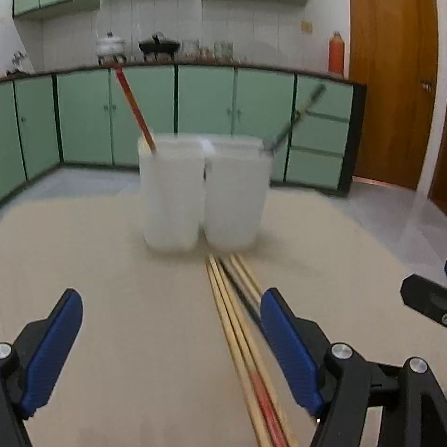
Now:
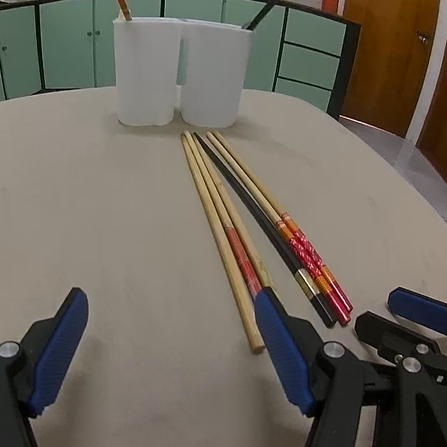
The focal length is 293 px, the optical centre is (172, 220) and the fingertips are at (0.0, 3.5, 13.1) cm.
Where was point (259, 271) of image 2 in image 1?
[277, 410]
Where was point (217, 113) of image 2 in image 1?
[240, 235]
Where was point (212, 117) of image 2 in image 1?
[234, 239]
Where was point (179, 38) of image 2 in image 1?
[203, 166]
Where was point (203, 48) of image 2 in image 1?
[225, 173]
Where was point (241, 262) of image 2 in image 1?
[262, 403]
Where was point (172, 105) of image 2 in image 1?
[196, 222]
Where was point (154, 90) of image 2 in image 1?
[179, 218]
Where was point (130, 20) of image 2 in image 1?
[155, 151]
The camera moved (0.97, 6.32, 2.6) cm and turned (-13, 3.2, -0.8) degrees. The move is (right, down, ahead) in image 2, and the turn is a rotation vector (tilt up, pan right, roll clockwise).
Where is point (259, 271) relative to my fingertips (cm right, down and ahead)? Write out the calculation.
In image 1: (277, 410)
Lens distortion: too large to triangulate
Depth ≈ 16.7 cm
Right of the camera ≈ 5.2 cm
Down from the camera ≈ 3.0 cm
Offset = (right, down, depth) - fingertips = (5.2, 3.0, 16.7) - (0.0, 3.5, 13.1) = (5.2, -0.5, 3.6) cm
Between the fingers? no
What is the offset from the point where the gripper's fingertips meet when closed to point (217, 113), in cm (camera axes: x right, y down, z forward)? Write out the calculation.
In image 1: (240, 235)
Lens distortion: too large to triangulate
Depth ≈ 31.7 cm
Right of the camera ≈ 5.2 cm
Down from the camera ≈ -12.3 cm
Offset = (right, down, depth) - fingertips = (5.2, -12.3, 31.7) - (0.0, 3.5, 13.1) = (5.2, -15.8, 18.6) cm
Between the fingers? no
